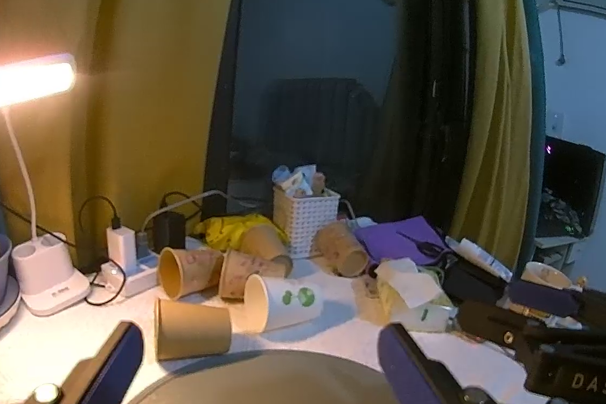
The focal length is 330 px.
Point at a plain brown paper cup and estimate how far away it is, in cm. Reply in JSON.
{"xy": [186, 329], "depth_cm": 32.0}
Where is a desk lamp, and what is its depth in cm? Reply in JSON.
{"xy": [49, 281], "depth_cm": 40.7}
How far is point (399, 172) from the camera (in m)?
1.150
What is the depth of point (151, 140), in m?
0.474
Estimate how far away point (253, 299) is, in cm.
40.4
